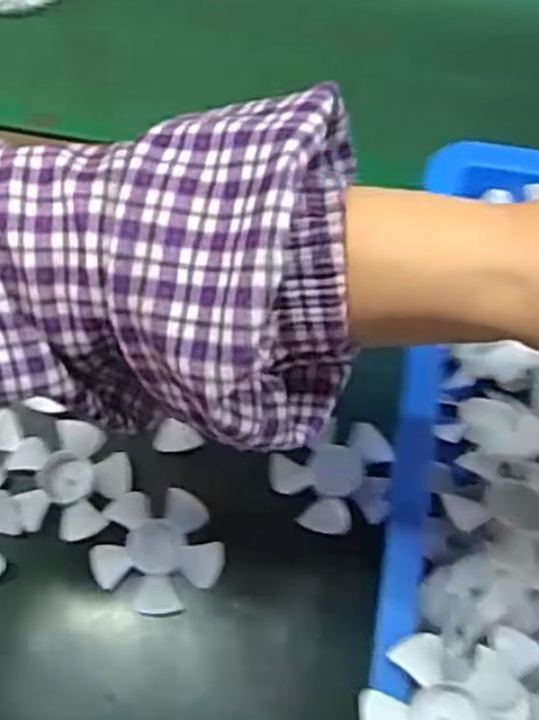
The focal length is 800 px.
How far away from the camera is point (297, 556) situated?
463 mm

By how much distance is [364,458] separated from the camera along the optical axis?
1.580 feet

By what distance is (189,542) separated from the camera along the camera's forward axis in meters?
0.452

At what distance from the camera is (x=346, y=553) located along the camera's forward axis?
1.519ft

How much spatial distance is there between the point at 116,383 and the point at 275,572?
0.651 feet

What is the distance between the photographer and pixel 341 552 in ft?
1.520

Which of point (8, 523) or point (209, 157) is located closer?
point (209, 157)

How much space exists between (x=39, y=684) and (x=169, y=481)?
0.445ft

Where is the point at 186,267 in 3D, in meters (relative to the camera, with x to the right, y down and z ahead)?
(-0.025, -0.026, 0.231)

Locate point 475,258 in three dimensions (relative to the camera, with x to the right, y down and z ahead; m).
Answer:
(0.054, -0.026, 0.225)

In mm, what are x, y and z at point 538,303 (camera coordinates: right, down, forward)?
(69, -14, 222)

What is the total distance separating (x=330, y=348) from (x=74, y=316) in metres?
0.080

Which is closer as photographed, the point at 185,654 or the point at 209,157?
the point at 209,157

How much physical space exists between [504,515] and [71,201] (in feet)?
0.950

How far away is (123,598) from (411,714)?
0.558ft

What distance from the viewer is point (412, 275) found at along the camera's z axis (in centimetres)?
23.0

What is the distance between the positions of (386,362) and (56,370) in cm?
28.2

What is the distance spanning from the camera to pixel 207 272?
0.749 ft

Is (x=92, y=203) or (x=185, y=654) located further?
(x=185, y=654)

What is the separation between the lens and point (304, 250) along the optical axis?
0.230 meters

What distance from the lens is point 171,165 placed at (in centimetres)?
24.0
